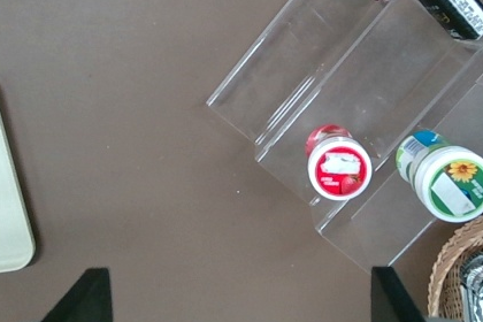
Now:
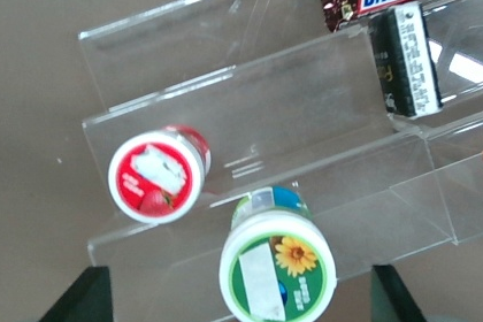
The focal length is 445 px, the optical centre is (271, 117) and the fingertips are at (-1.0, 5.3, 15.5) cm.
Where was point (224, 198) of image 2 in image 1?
[384, 158]
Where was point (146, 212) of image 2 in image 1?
[347, 192]
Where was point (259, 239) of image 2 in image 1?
[437, 173]
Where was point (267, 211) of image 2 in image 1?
[428, 154]
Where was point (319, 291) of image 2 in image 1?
out of view
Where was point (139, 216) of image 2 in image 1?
[344, 197]
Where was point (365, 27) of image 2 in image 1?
out of view
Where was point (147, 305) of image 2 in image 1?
[369, 245]
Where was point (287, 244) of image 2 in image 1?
[454, 167]
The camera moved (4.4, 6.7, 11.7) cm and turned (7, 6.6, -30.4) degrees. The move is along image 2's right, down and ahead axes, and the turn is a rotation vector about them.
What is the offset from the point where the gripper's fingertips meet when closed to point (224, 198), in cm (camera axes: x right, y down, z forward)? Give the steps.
Same point in image 1: (384, 158)
Lens distortion: small
Corrected for the turn = (384, 158) rotated by (-7, -6.6, 30.4) degrees = (285, 249)
Disparity in x = 285 − 224 = 61 px
Pixels from centre = 285 − 271 = 14 px
Depth = (focal length × move right − pixels from centre × move ahead) ÷ disparity = (445 × 4.4 − 14 × 11.7) ÷ 61 = (1958 − 163.8) ÷ 61 = 1794.2 ÷ 61 = 29.4 cm
Right of the camera = (x − centre x) × depth ÷ focal length = (224 − 271) × 29.4 ÷ 445 = -3.1 cm
Down from the camera = (y − centre y) × depth ÷ focal length = (198 − 117) × 29.4 ÷ 445 = 5.4 cm
Offset = (right, down, depth) − fingertips = (-3.1, 5.4, 29.4) − (-1.0, 5.3, 15.5) = (-2.1, 0.1, 13.9) cm
Between the fingers? no
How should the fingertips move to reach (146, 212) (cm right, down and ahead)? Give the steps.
Same point in image 1: (347, 192)
Lens distortion: small
Corrected for the turn = (347, 192) rotated by (-7, -6.6, 30.4) degrees = (235, 262)
Disparity in x = 235 − 146 = 89 px
Pixels from centre = 235 − 271 = -36 px
Depth = (focal length × move right − pixels from centre × move ahead) ÷ disparity = (445 × 4.4 − (-36) × 11.7) ÷ 89 = (1958 − (-421.2)) ÷ 89 = 2379.2 ÷ 89 = 26.7 cm
Right of the camera = (x − centre x) × depth ÷ focal length = (146 − 271) × 26.7 ÷ 445 = -7.5 cm
Down from the camera = (y − centre y) × depth ÷ focal length = (212 − 117) × 26.7 ÷ 445 = 5.7 cm
Offset = (right, down, depth) − fingertips = (-7.5, 5.7, 26.7) − (-1.0, 5.3, 15.5) = (-6.5, 0.4, 11.2) cm
Between the fingers? no
